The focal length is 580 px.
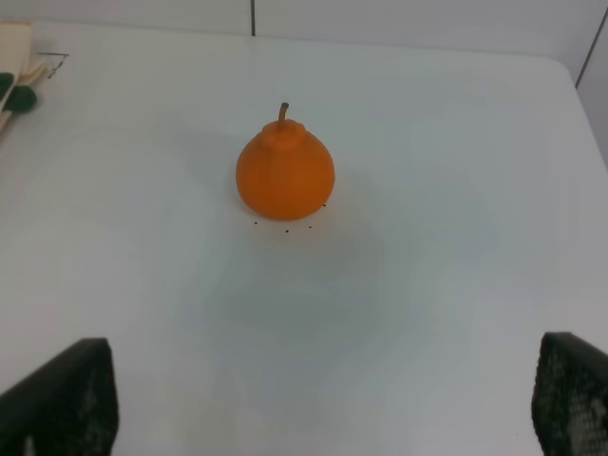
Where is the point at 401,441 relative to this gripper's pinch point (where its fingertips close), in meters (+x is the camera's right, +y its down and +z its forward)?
(0.059, 0.108, 0.258)

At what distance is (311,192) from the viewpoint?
0.478 metres

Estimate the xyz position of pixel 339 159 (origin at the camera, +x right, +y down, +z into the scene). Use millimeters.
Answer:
(32, -68, 559)

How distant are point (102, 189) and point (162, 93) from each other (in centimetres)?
14.9

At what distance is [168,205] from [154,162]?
0.059 metres

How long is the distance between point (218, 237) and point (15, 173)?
0.673ft

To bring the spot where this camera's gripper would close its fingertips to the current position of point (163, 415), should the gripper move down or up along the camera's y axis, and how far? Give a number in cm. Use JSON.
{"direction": "down", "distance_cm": 9.4}

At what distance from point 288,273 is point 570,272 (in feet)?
0.752

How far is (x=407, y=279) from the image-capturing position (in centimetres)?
46.5

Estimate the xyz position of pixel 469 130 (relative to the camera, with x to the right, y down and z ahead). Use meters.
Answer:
(0.167, -0.100, 0.592)

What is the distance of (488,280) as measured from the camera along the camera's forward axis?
46.7 centimetres

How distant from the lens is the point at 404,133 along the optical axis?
588 millimetres

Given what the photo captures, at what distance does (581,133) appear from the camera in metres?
0.593

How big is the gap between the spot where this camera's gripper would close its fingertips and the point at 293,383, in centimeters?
29.4

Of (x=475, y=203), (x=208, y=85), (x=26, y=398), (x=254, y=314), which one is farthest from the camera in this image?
(x=208, y=85)

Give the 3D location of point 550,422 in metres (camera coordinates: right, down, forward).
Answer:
(0.048, 0.038, 0.114)

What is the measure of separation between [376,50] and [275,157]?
0.295 metres

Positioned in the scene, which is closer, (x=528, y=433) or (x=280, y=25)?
(x=528, y=433)

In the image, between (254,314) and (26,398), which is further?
(254,314)

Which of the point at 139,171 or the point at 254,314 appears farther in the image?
the point at 139,171

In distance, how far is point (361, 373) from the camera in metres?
0.410

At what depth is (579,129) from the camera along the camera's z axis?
597 millimetres

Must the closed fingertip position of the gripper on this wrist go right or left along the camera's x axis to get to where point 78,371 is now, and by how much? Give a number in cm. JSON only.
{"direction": "left", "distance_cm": 4.2}

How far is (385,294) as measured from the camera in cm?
45.6

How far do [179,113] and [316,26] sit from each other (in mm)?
211

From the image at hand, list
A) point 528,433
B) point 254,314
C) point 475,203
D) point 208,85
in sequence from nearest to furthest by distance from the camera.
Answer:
1. point 528,433
2. point 254,314
3. point 475,203
4. point 208,85

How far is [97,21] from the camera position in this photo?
710mm
